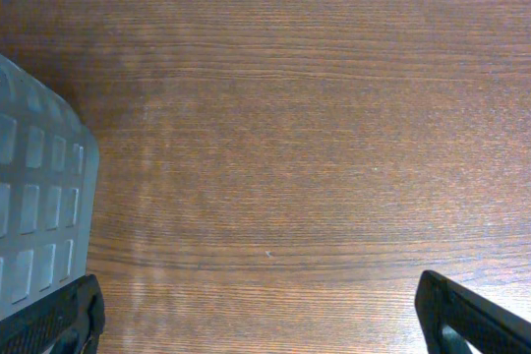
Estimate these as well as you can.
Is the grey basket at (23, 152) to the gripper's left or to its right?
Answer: Should be left.
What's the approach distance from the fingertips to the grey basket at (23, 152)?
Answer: 8.7 centimeters or so.
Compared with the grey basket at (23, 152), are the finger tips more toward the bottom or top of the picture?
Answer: The finger tips are nearer the bottom of the picture than the grey basket at (23, 152).
